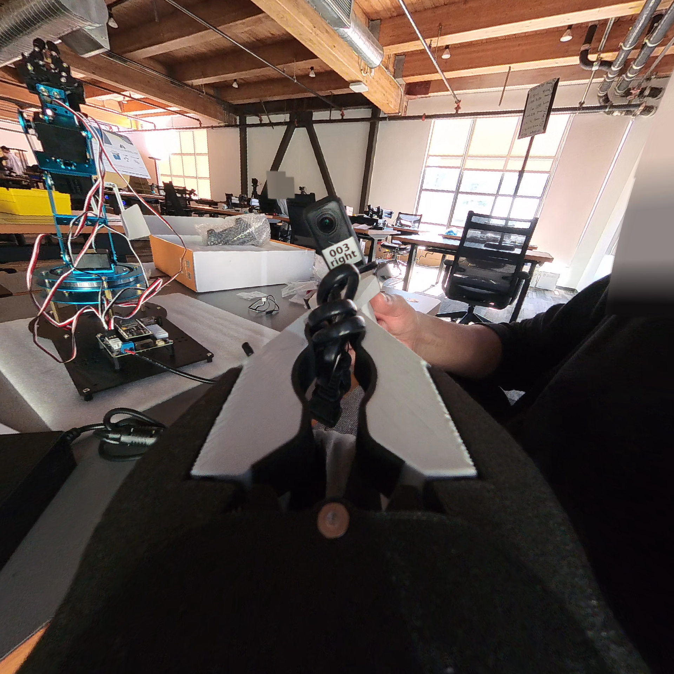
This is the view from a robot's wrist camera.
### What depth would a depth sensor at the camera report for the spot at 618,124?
437.3 centimetres from the camera.

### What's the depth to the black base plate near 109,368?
It's about 30.7 centimetres away.

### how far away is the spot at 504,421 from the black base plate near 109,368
The distance is about 46.7 centimetres.

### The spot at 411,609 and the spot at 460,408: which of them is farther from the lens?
The spot at 460,408, I'd say.

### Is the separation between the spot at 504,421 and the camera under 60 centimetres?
yep

